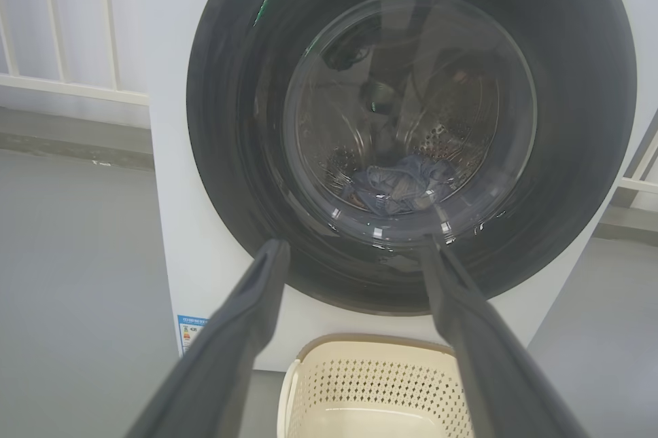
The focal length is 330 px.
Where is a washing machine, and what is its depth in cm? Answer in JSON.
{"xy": [407, 92], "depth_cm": 40.2}
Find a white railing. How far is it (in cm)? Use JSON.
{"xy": [81, 90], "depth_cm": 108.4}
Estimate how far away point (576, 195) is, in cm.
38.5
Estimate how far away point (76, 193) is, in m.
0.96
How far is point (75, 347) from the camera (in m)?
0.56
